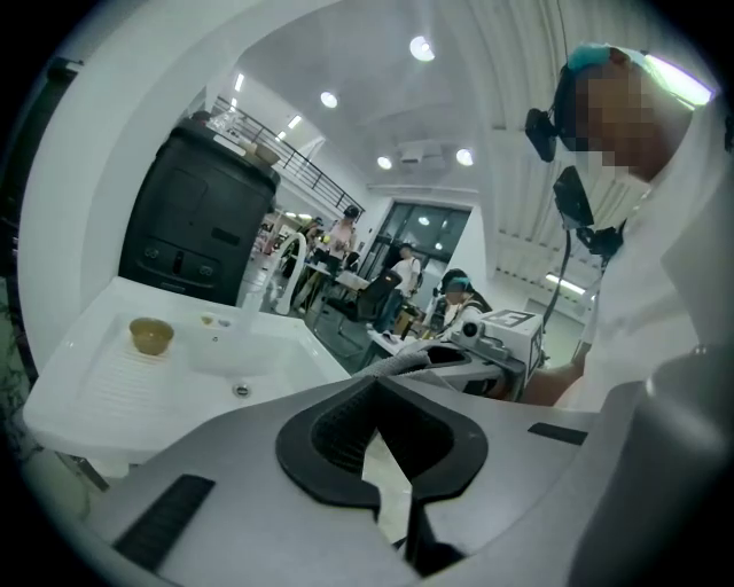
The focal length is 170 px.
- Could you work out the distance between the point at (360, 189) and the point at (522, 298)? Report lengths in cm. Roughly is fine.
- Roughly 565 cm
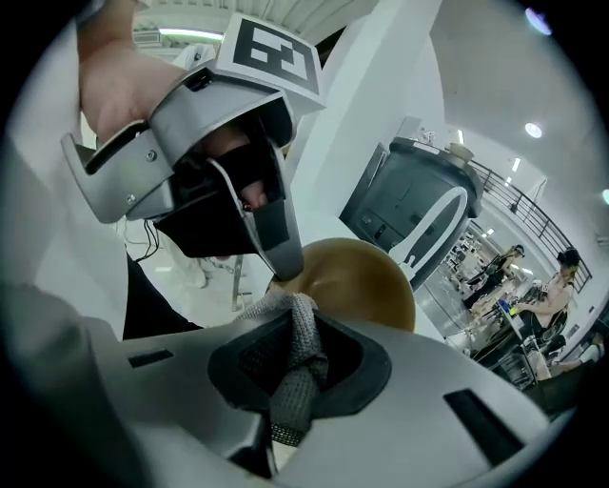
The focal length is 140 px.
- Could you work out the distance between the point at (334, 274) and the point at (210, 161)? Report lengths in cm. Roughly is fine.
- Roughly 14 cm
